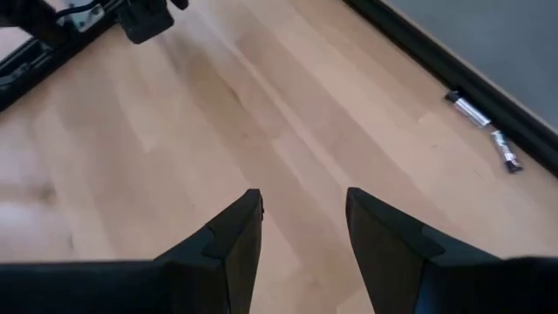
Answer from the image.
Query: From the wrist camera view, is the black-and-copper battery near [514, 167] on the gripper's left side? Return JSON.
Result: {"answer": false}
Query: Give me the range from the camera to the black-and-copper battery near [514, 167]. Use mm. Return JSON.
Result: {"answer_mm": 268}
